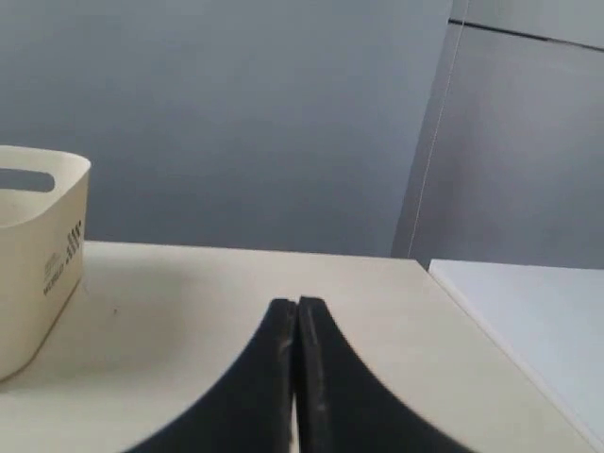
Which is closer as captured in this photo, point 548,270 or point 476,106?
point 548,270

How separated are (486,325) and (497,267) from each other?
18.4cm

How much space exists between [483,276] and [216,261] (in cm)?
38.9

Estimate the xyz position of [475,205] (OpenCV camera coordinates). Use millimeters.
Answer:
(393, -4, 1052)

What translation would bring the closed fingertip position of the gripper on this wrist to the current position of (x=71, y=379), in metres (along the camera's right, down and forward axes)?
(-0.196, 0.117, 0.284)

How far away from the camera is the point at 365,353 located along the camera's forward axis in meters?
0.49

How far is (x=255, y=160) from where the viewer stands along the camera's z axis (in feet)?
2.86

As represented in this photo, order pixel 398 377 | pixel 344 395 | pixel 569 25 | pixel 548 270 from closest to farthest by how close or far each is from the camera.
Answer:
1. pixel 344 395
2. pixel 398 377
3. pixel 548 270
4. pixel 569 25

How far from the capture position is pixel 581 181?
1.09m

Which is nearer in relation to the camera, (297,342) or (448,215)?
(297,342)

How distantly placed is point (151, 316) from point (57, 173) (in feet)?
0.72

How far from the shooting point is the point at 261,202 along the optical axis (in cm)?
90.3

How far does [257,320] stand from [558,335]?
0.36 meters

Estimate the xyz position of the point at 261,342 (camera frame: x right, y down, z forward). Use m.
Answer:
(-0.008, 0.027, 0.092)

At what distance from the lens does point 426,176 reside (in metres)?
1.00

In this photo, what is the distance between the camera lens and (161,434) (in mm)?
63

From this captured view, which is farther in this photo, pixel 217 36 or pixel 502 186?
pixel 502 186

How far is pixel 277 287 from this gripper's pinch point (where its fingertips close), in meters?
0.48

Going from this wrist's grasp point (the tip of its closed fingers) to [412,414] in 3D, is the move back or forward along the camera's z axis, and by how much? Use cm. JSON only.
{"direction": "back", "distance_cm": 5.0}

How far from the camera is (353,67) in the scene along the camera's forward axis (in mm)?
845

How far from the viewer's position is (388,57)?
85.1cm

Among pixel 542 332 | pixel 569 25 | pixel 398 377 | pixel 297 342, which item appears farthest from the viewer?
pixel 569 25

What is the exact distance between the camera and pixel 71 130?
0.80 meters

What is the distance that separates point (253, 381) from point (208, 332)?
43.3cm

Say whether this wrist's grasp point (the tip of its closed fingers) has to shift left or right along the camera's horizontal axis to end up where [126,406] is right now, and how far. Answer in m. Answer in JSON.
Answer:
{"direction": "left", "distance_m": 0.142}

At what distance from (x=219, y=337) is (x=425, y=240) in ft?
2.25

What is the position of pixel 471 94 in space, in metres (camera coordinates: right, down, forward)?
(0.347, -0.228, 0.953)
